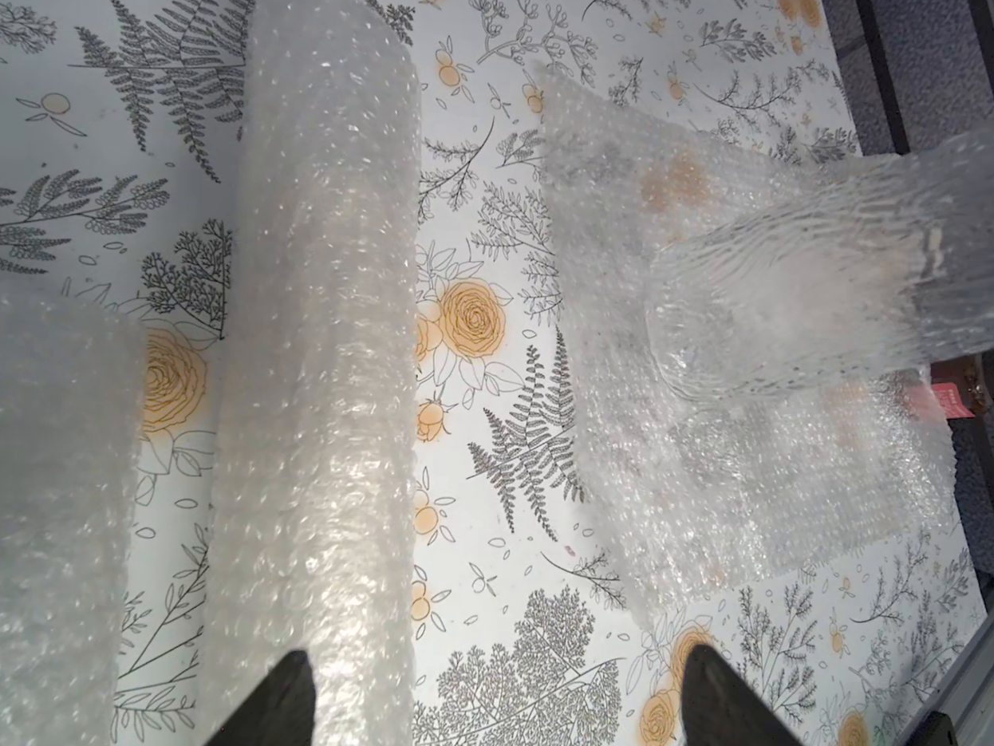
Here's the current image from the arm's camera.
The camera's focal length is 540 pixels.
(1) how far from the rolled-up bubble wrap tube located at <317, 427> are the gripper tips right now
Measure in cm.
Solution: Around 10.3 centimetres, I'd say.
